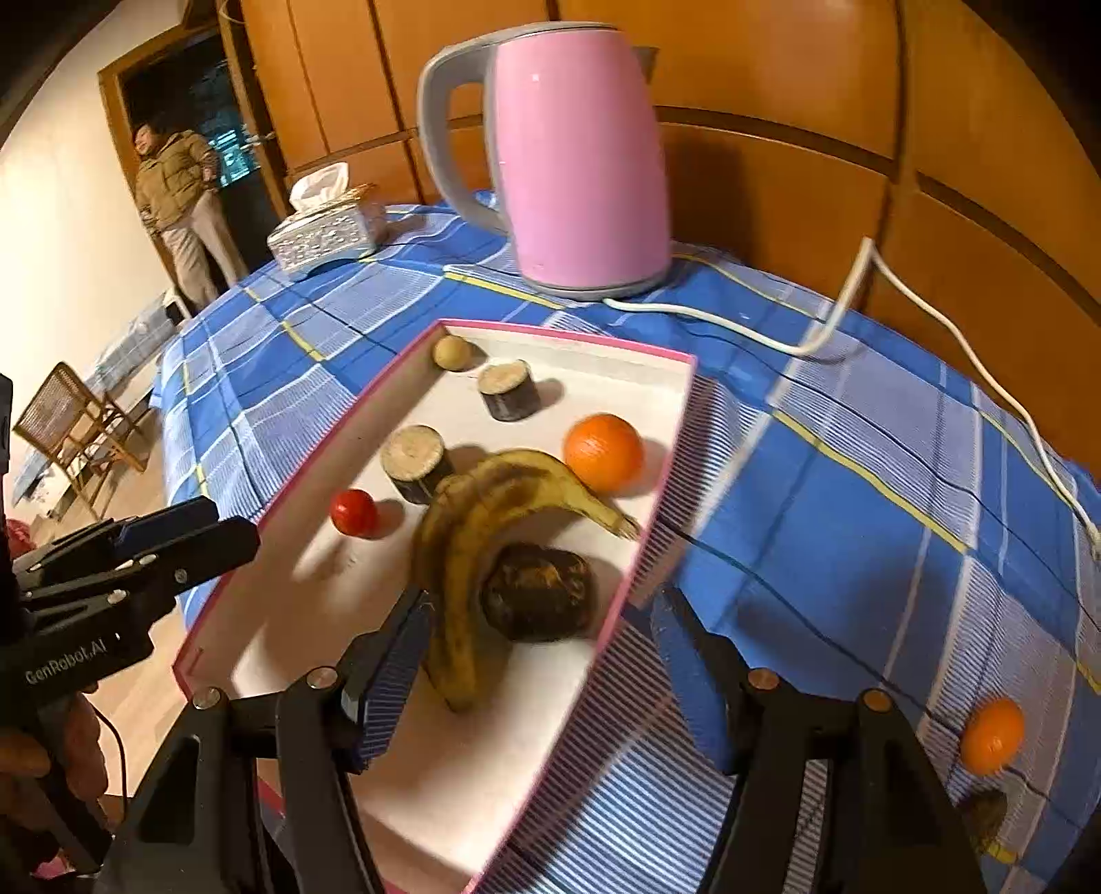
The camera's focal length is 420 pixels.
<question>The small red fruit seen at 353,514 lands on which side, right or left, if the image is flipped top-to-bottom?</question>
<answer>left</answer>
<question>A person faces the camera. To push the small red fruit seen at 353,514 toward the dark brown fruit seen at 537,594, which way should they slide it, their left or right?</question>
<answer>left</answer>
